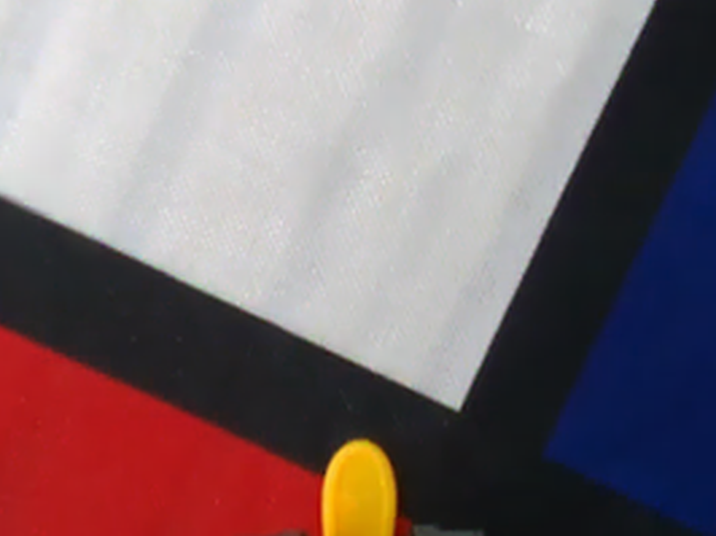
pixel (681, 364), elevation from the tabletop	0.0 cm
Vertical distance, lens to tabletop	27.6 cm
